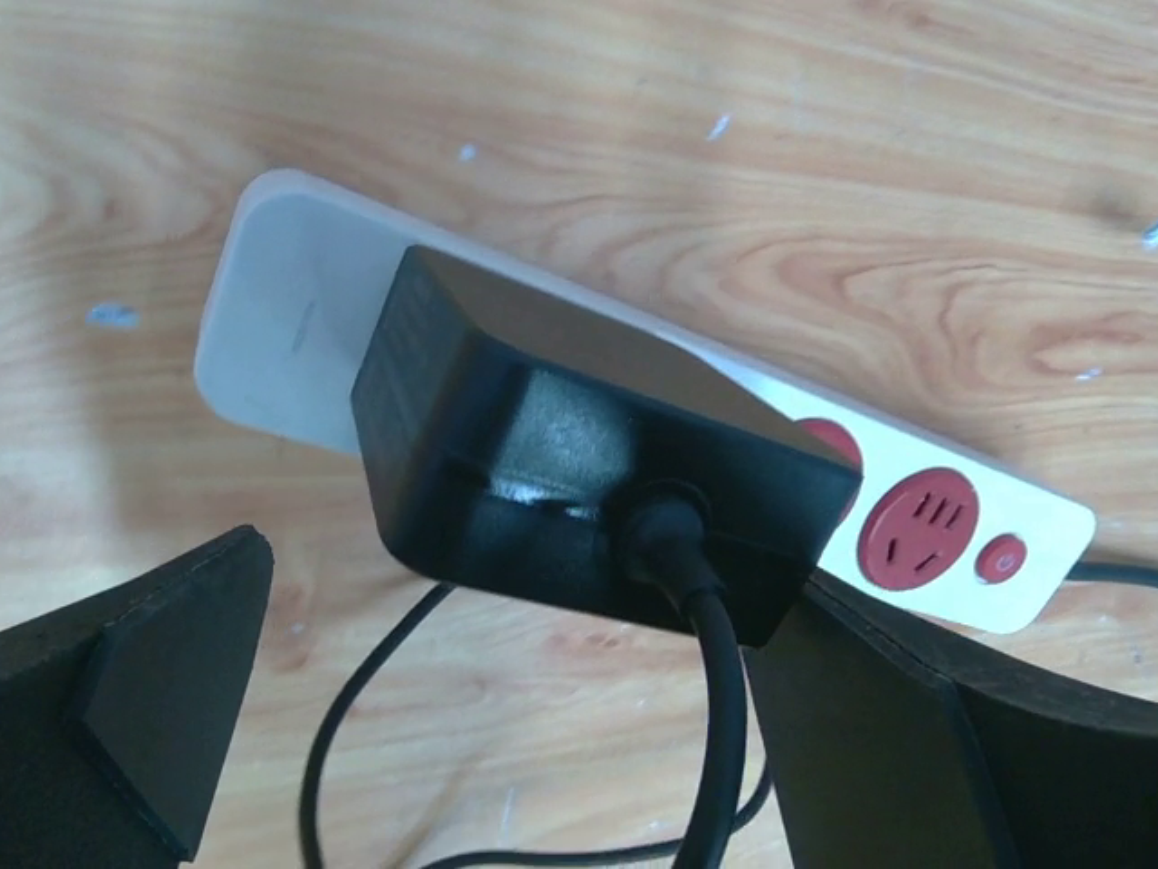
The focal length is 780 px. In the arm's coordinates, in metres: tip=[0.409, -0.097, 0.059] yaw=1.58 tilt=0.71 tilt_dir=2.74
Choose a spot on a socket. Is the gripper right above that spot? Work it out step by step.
Socket: at (301, 314)
Going straight down, the gripper lands at: (441, 474)
Offset right in the image ~ -0.035 m
Offset up in the image ~ 0.042 m
Image right, in the arm's axes = (cos(yaw), sin(yaw)) = (cos(1.58), sin(1.58)) = (-0.009, 1.000)
Image up, in the arm's axes = (-sin(yaw), cos(yaw)) = (-1.000, -0.009)
Move = offset right * image right + offset up * image up = -0.035 * (-0.009, 1.000) + 0.042 * (-1.000, -0.009) = (-0.042, -0.035) m
Target = tip + move = (0.409, -0.097) + (-0.042, -0.035) = (0.367, -0.132) m
Distance to move = sqrt((-0.042)**2 + (-0.035)**2) = 0.055 m
Lined up (within 0.02 m)? 0.055 >= 0.02, so no
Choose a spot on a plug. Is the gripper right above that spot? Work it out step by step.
Plug: at (574, 437)
Going straight down, the gripper lands at: (441, 474)
Offset right in the image ~ -0.008 m, ignoring height (the point only appears right of the landing spot because of the viewpoint)
Offset up in the image ~ 0.032 m
Image right, in the arm's axes = (cos(yaw), sin(yaw)) = (cos(1.58), sin(1.58)) = (-0.009, 1.000)
Image up, in the arm's axes = (-sin(yaw), cos(yaw)) = (-1.000, -0.009)
Move = offset right * image right + offset up * image up = -0.008 * (-0.009, 1.000) + 0.032 * (-1.000, -0.009) = (-0.032, -0.008) m
Target = tip + move = (0.409, -0.097) + (-0.032, -0.008) = (0.377, -0.105) m
Distance to move = sqrt((-0.032)**2 + (-0.008)**2) = 0.033 m
Lined up (within 0.02 m)? 0.033 >= 0.02, so no
